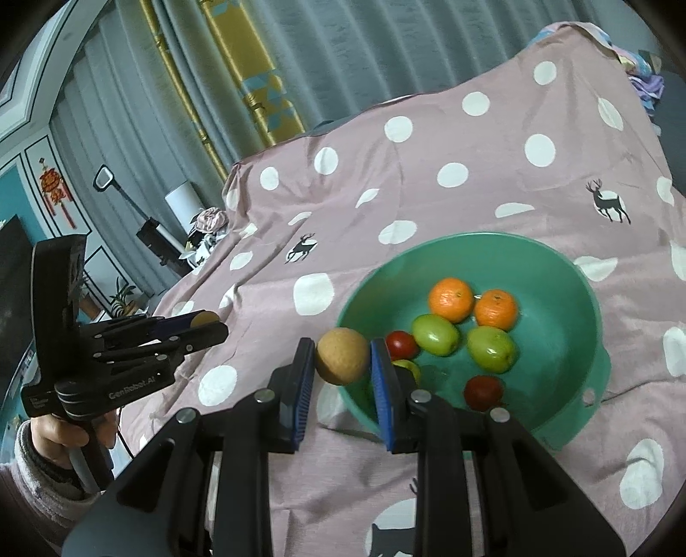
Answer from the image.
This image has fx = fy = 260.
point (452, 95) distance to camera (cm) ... 47
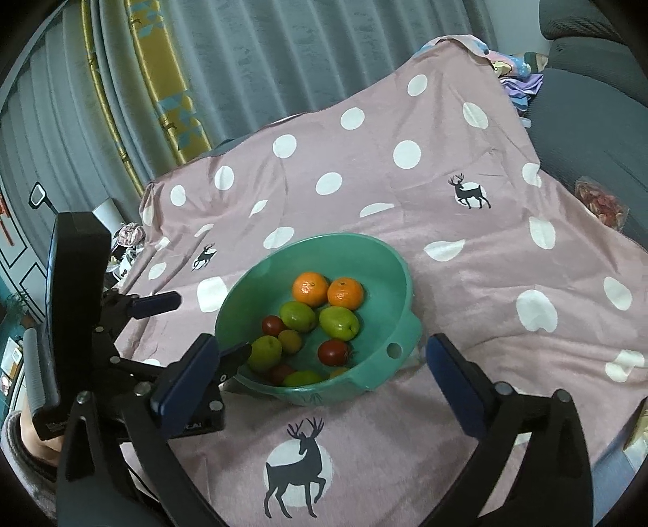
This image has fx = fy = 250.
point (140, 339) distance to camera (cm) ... 36
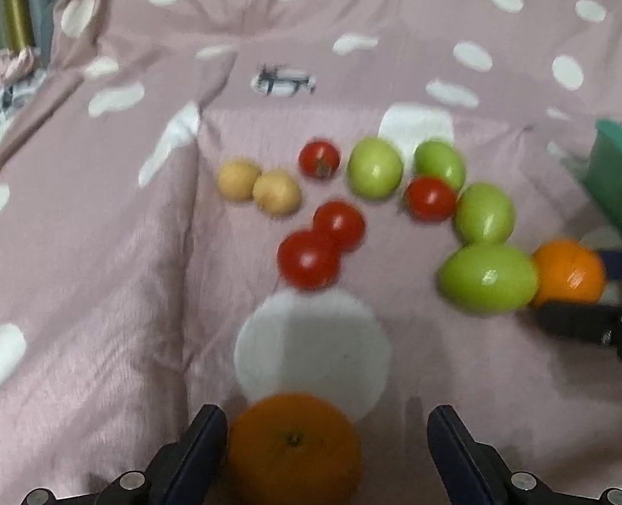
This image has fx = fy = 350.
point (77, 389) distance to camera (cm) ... 10
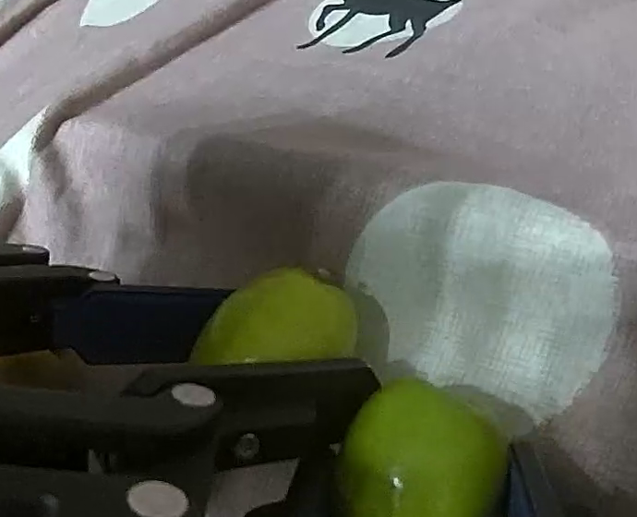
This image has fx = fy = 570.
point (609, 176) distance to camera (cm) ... 16
